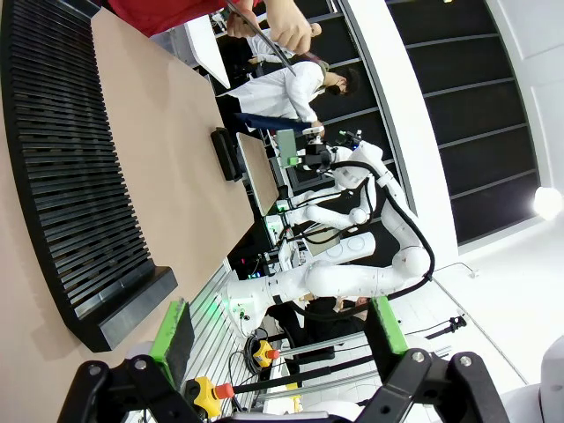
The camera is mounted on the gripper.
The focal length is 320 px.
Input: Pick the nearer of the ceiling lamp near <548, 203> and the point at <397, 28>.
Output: The ceiling lamp near <548, 203>
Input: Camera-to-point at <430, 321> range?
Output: 12.7ft
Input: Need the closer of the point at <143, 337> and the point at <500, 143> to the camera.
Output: The point at <143, 337>
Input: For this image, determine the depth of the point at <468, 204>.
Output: 16.2ft
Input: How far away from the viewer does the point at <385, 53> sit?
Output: 14.2ft
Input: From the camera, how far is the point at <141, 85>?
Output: 1.9ft
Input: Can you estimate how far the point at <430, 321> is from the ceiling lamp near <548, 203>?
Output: 7.4ft
